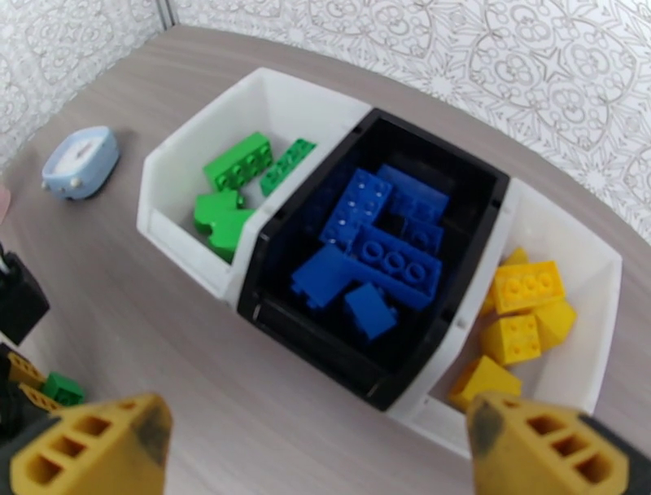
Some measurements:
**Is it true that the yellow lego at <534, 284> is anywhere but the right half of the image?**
no

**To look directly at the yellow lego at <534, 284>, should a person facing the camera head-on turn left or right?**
left

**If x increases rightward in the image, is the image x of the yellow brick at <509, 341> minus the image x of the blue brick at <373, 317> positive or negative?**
positive

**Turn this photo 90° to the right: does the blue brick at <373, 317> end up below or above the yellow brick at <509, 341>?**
above

